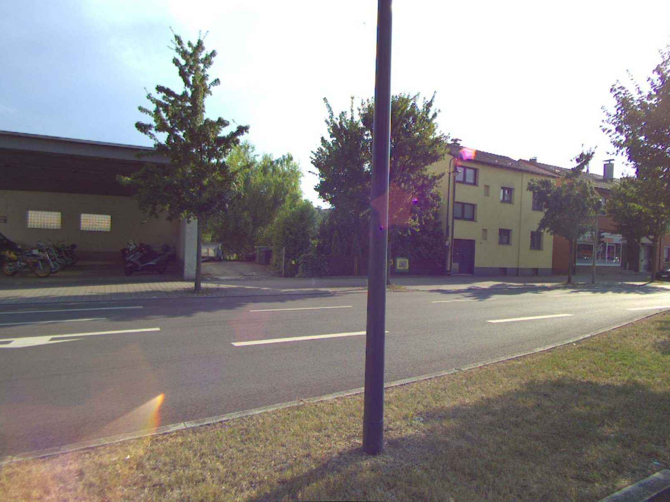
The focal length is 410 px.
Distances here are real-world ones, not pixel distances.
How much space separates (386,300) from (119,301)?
24.4ft

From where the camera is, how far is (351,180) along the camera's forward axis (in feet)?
54.9

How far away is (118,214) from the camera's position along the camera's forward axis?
33206 millimetres

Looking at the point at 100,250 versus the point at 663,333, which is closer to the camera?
the point at 663,333

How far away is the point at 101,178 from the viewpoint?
900 inches

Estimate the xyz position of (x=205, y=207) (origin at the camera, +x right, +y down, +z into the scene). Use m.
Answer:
(-4.35, -1.42, 13.96)

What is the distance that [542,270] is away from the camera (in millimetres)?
30248

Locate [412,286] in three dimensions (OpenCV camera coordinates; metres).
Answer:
(3.30, 1.45, 17.55)

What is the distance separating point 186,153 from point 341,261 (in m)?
10.6

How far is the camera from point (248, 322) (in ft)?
27.2

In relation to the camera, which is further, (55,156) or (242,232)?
(242,232)

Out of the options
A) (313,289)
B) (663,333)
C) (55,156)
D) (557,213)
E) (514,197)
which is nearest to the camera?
(663,333)

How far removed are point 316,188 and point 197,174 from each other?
4.82 meters

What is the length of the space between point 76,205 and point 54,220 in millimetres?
1839

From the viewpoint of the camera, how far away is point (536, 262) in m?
29.9

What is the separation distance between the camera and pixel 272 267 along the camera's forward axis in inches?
916

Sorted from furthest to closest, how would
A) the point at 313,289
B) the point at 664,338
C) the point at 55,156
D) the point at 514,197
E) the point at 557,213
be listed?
1. the point at 514,197
2. the point at 557,213
3. the point at 55,156
4. the point at 313,289
5. the point at 664,338

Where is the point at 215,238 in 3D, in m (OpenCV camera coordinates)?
(-8.98, -0.91, 31.06)

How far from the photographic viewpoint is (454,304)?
1186cm

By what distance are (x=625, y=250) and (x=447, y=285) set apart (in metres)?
29.1

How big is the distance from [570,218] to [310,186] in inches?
621

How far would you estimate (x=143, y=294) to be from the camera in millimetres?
12548

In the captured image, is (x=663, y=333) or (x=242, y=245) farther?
(x=242, y=245)
